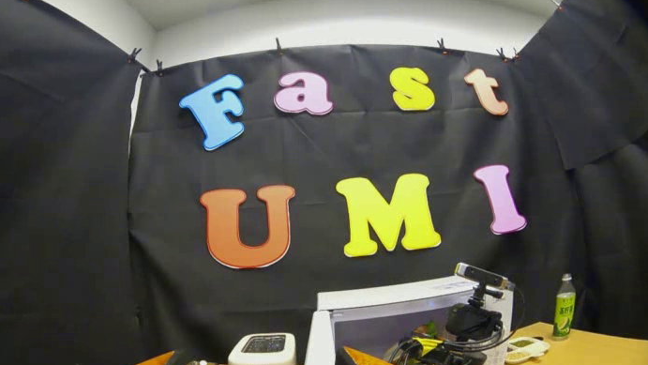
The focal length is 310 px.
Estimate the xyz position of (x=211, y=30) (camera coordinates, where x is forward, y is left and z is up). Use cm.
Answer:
(164.1, 65.9, 116.8)

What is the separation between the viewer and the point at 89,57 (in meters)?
0.744

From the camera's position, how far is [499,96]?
1.153 m

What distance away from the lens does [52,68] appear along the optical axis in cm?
58.0

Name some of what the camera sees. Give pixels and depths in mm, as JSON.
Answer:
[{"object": "toaster", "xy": [262, 361], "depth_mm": 391}]

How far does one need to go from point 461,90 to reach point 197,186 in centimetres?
116.7

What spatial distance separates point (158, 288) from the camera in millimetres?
763

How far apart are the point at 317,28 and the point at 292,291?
1.619 m

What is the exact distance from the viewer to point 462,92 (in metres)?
1.169

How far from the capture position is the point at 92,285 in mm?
582

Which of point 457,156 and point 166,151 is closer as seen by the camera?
point 166,151

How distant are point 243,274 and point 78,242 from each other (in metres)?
0.505

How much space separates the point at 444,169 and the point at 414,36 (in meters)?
0.958

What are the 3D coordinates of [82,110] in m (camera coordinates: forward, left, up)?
(0.700, 0.733, 0.301)

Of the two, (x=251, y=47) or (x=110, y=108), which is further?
(x=251, y=47)

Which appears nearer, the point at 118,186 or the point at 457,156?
the point at 118,186

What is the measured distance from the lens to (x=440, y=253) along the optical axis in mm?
931

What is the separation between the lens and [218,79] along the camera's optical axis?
110.7 cm
